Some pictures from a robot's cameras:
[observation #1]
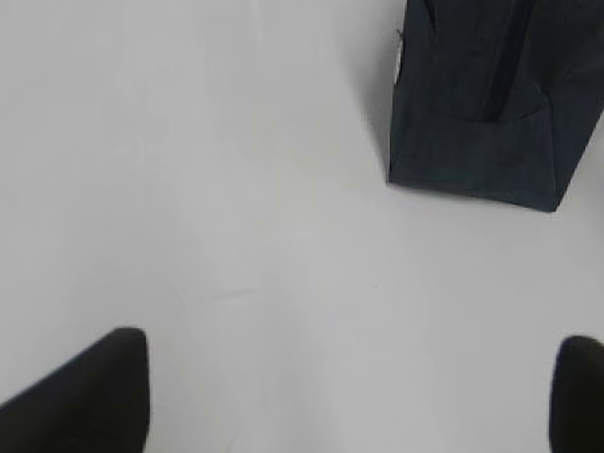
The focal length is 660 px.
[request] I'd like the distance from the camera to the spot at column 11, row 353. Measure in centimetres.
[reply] 39.4 cm.
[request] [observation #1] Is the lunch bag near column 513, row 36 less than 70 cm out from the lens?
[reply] Yes.
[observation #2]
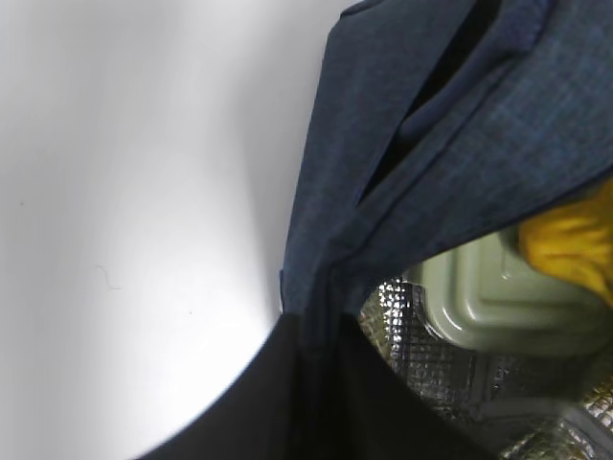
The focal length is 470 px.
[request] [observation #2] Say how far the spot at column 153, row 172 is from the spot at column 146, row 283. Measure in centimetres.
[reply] 5.7 cm.
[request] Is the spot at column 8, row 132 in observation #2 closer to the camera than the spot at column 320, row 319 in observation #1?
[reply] Yes.
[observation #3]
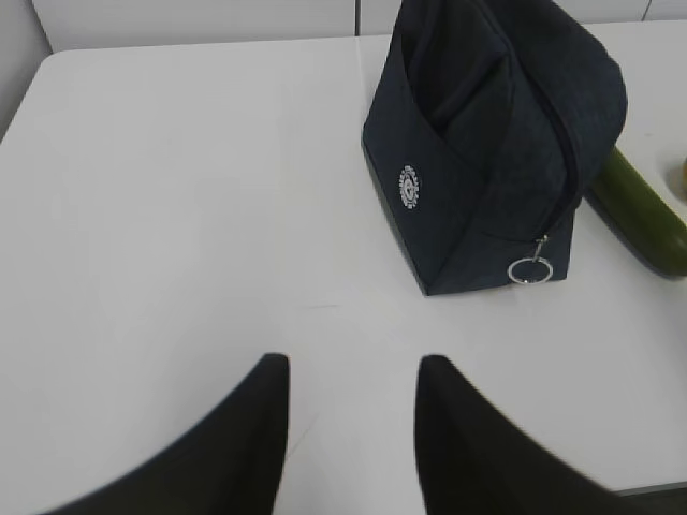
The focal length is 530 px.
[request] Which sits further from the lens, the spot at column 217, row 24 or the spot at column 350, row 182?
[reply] The spot at column 217, row 24.
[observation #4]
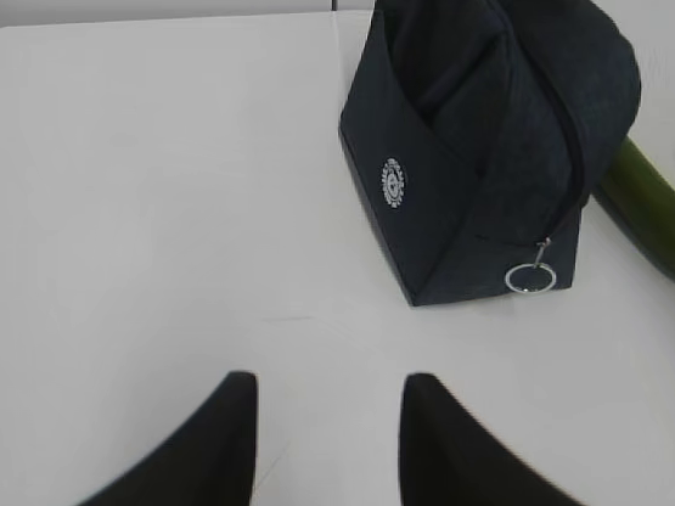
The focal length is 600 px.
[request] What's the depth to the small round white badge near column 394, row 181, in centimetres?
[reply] 37.8 cm.
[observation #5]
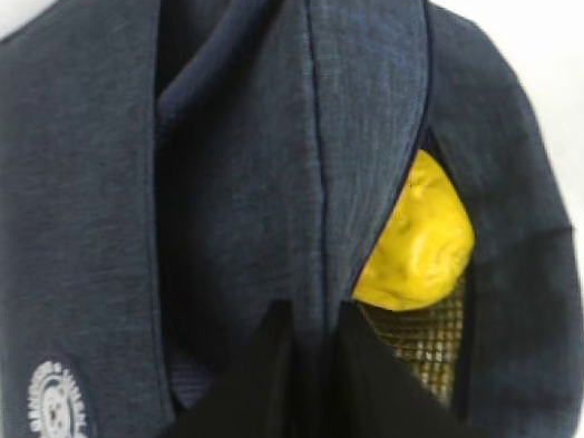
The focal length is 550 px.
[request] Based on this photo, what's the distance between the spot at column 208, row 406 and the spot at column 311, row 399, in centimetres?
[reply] 2.7 cm.
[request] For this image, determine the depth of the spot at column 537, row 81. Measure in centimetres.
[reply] 42.0 cm.
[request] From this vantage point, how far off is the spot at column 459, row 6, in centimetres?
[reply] 39.8 cm.
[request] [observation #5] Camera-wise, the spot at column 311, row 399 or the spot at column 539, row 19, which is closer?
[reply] The spot at column 311, row 399.
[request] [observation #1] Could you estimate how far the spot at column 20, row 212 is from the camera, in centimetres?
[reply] 46.4 cm.
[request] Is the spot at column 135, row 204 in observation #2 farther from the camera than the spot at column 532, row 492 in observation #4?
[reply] Yes.
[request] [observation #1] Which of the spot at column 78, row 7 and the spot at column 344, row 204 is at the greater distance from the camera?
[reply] The spot at column 78, row 7.
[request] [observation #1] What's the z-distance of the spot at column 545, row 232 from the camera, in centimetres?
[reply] 43.3 cm.
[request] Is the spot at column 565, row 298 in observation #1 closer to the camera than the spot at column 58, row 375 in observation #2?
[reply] No.
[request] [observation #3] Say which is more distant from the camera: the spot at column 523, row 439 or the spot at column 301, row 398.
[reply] The spot at column 301, row 398.
